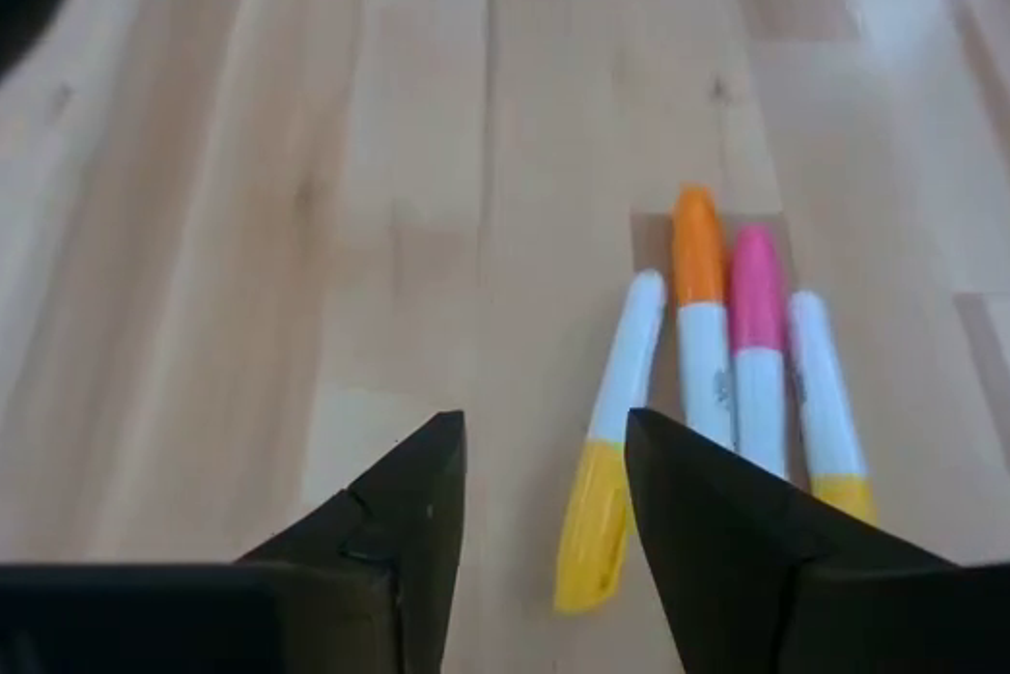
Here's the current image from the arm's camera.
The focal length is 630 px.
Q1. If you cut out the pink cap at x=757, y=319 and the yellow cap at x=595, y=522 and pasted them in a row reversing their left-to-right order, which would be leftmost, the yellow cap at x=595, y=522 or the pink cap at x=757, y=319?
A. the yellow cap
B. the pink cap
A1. B

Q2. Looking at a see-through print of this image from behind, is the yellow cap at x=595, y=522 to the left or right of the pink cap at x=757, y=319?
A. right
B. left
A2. A

